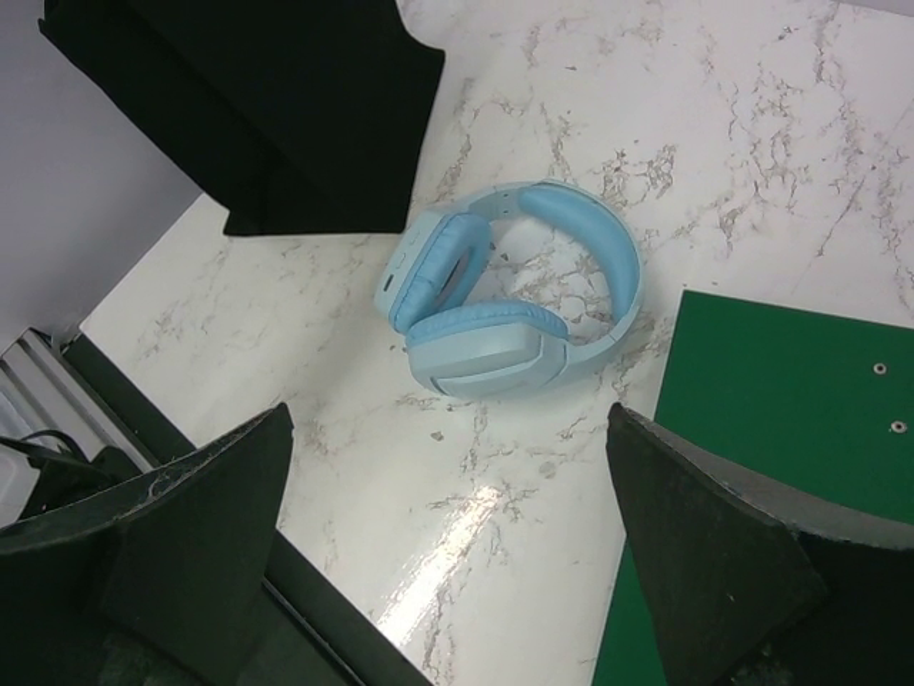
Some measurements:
How far forward, along the gripper's axis, is the green board @ (x=794, y=393) from the tips of the jaws? Give it in millimeters.
Answer: About 115 mm along the axis.
Is the gripper more to the left than the green board @ (x=794, y=393) is?
Answer: Yes.
